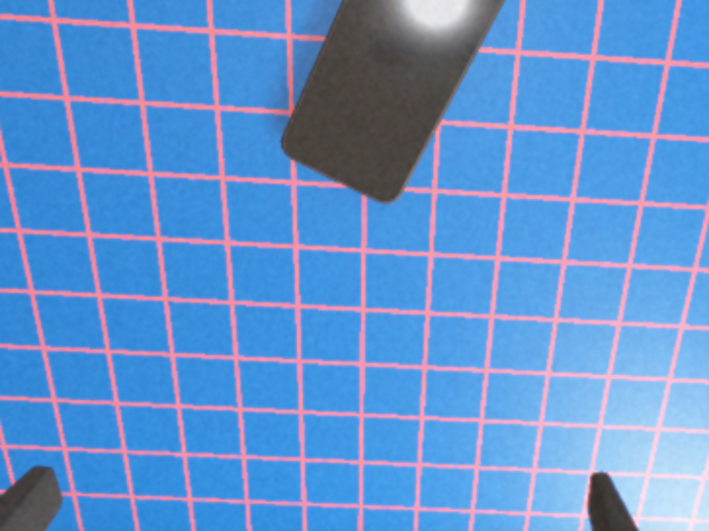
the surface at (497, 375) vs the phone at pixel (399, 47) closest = The phone at pixel (399, 47)
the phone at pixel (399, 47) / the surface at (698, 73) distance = 6.1in
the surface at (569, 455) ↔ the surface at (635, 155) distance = 8.1in
